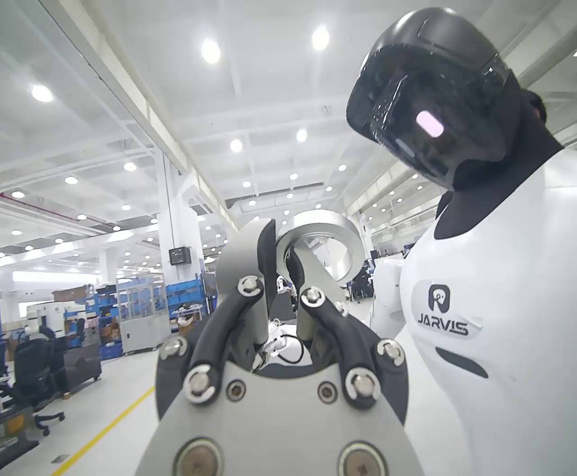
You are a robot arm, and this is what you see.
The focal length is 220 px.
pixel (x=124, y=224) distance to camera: 800 centimetres.
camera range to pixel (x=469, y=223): 25 centimetres.
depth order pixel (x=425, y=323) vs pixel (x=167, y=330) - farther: Pixel (x=167, y=330).
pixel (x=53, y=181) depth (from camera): 566 centimetres.
